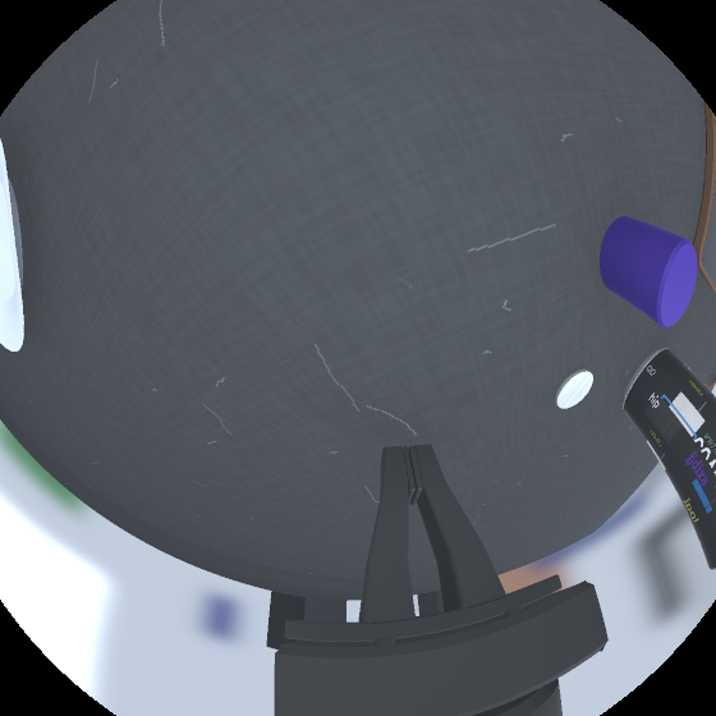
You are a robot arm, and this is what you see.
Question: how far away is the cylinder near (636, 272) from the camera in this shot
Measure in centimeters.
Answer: Its depth is about 4.9 cm.

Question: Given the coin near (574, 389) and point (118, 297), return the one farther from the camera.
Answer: That would be the coin near (574, 389).

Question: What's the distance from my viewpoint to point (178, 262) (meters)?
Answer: It's 0.069 m away.

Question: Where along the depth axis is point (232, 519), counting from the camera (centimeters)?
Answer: The depth is 18.7 cm.

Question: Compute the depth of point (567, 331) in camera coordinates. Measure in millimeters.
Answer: Maybe 85 mm.

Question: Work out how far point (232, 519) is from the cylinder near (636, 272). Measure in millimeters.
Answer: About 294 mm.

